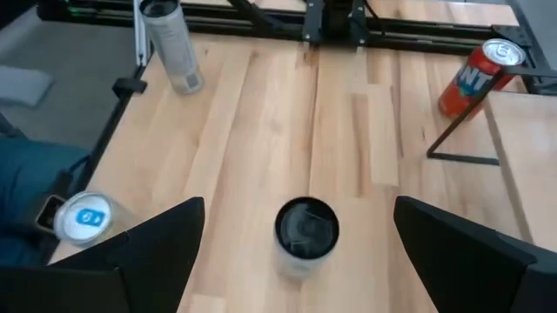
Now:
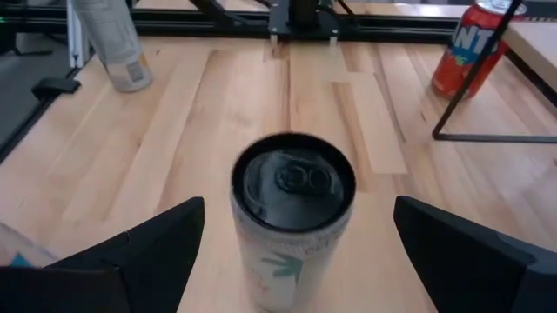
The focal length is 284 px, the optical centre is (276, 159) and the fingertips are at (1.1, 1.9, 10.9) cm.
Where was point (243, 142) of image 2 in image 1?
[275, 147]
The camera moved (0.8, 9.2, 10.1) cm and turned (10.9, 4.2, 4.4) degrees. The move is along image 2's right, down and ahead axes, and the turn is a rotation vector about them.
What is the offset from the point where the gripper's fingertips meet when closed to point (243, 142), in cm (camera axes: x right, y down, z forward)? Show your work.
In image 1: (275, 147)
Lens distortion: small
Corrected for the turn = (275, 147) rotated by (-10.9, -4.2, -4.4) degrees = (255, 202)
Disparity in y = 202 - 142 = 60 px
Pixels from centre = 202 - 159 = 43 px
Depth = (focal length * move down - pixels from centre * move ahead) / disparity = (284 * 9.2 - 43 * 10.1) / 60 = (2612.8 - 434.3) / 60 = 2178.5 / 60 = 36.3 cm
Right of the camera = (x - centre x) * depth / focal length = (243 - 276) * 36.3 / 284 = -4.2 cm
Down from the camera = (y - centre y) * depth / focal length = (142 - 159) * 36.3 / 284 = -2.2 cm
Offset = (right, down, depth) - fingertips = (-4.2, -2.2, 36.3) - (1.1, 1.9, 10.9) = (-5.3, -4.1, 25.4) cm
If I closed now, would that point be between the fingertips? no
